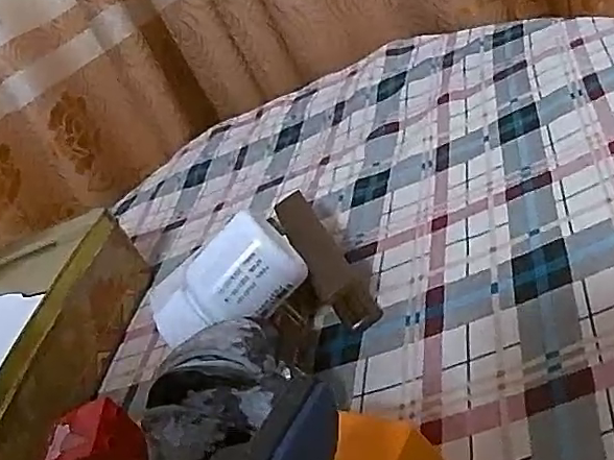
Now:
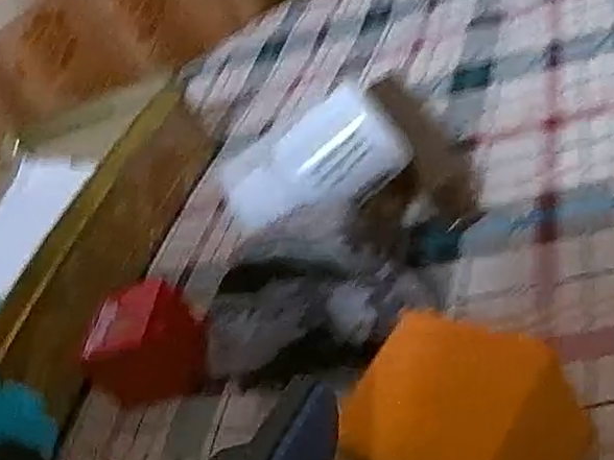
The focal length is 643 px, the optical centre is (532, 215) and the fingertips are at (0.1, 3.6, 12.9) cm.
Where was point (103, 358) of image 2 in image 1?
out of view
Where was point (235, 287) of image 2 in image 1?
[161, 399]
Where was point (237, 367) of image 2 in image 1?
out of view
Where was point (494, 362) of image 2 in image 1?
[390, 445]
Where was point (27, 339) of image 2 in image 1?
out of view
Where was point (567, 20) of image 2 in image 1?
[454, 121]
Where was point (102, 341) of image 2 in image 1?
[58, 456]
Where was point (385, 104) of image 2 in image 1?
[284, 221]
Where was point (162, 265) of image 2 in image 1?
[111, 384]
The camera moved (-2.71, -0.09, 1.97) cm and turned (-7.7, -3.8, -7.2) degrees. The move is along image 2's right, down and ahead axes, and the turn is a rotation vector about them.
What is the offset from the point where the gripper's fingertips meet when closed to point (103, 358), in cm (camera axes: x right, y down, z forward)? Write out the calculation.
Same point in image 1: out of view, so can't triangulate
Estimated depth: about 18.3 cm
Right of the camera: about -14.9 cm
Down from the camera: about 5.0 cm
Offset = (right, down, depth) - fingertips = (-14.9, 5.0, 18.3) - (0.1, 3.6, 12.9) = (-15.0, 1.4, 5.4) cm
Is that point where the fingertips would close? no
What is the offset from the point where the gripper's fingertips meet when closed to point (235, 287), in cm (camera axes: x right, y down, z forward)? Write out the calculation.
Same point in image 1: (161, 399)
Lens distortion: too large to triangulate
Estimated depth: about 16.8 cm
Right of the camera: about -8.4 cm
Down from the camera: about 2.1 cm
Offset = (right, down, depth) - fingertips = (-8.4, 2.1, 16.8) - (0.1, 3.6, 12.9) = (-8.5, -1.5, 3.9) cm
Is that point where the fingertips would close? no
